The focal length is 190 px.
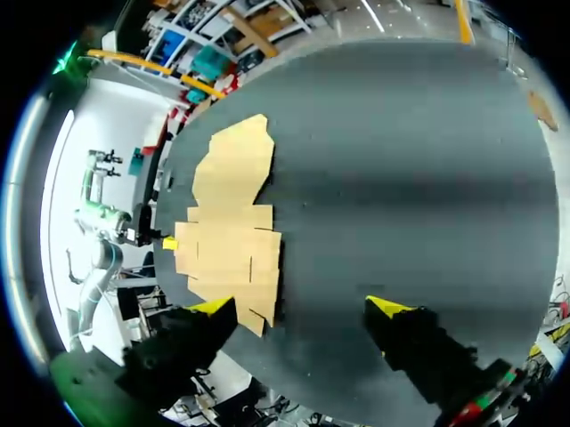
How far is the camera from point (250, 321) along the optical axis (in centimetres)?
28.9

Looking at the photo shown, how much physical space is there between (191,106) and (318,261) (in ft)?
12.308

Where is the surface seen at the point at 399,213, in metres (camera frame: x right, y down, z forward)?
(0.111, -0.017, 0.183)

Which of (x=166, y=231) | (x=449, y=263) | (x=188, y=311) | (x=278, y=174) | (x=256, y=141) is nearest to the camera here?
(x=188, y=311)

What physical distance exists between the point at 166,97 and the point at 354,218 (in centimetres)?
375.0

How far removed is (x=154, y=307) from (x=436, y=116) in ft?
9.965

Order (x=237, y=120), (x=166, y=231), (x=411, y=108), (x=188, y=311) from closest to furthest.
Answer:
(x=188, y=311) < (x=411, y=108) < (x=237, y=120) < (x=166, y=231)

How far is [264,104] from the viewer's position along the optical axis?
0.321m

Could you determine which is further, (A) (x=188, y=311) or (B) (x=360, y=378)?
(B) (x=360, y=378)

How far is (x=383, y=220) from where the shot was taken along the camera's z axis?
0.631 feet

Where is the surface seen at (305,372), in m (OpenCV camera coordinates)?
(0.012, 0.224, 0.227)

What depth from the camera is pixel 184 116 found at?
2.598 meters

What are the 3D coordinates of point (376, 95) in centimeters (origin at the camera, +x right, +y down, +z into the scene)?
(11.1, -18.8, 19.7)

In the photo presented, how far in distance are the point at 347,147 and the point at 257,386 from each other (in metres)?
1.275

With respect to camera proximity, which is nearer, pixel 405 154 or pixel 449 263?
pixel 449 263

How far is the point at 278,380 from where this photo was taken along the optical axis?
0.254 meters

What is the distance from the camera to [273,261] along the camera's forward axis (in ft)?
0.883

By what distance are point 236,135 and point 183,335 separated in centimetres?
39.5

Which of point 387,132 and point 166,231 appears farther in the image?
point 166,231

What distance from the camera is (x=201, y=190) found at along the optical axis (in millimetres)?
405

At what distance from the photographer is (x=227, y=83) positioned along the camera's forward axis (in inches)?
70.19

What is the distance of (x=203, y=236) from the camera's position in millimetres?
378

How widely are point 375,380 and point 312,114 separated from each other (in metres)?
0.399
